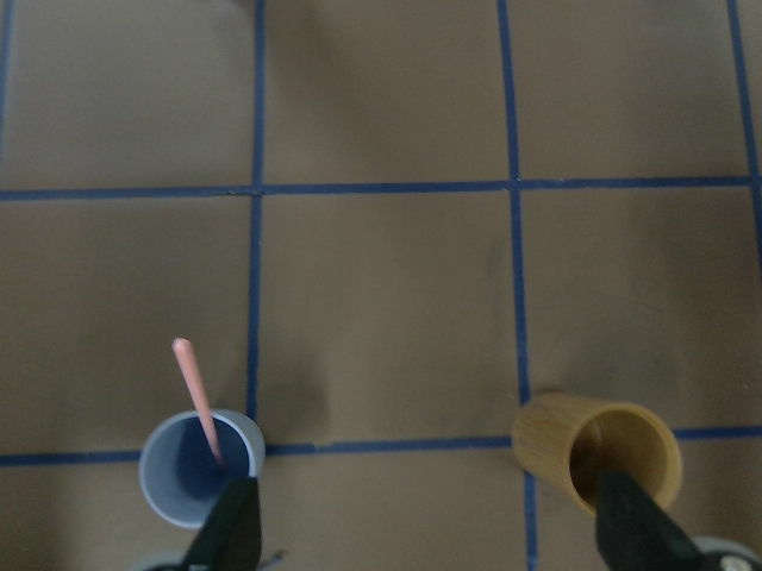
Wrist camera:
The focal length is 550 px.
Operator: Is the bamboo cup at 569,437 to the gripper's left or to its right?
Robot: right
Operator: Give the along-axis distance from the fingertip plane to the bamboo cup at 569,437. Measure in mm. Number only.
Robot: 211
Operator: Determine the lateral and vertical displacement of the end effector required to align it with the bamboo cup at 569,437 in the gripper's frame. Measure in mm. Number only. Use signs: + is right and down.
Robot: (114, 69)
